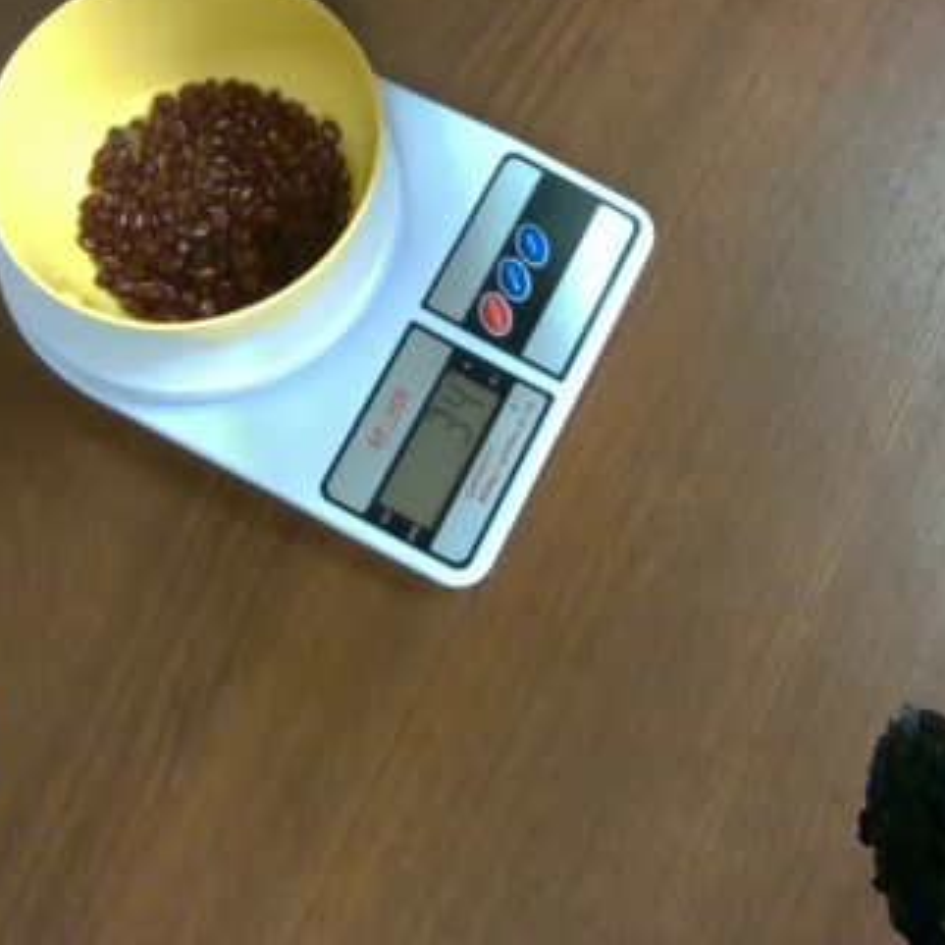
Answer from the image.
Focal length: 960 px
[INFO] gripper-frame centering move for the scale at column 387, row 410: Left by 19 millimetres / down by 68 millimetres.
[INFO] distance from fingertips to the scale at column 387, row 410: 232 millimetres.
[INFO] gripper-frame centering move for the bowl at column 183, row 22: Left by 85 millimetres / up by 51 millimetres.
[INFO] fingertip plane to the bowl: 265 millimetres.
